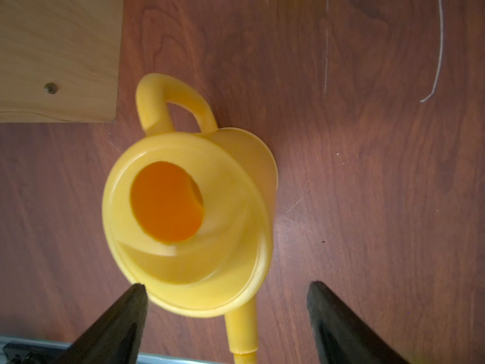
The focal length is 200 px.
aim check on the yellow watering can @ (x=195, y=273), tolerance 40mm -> Yes.
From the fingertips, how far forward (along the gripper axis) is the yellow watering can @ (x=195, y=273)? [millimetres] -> 13mm ahead.
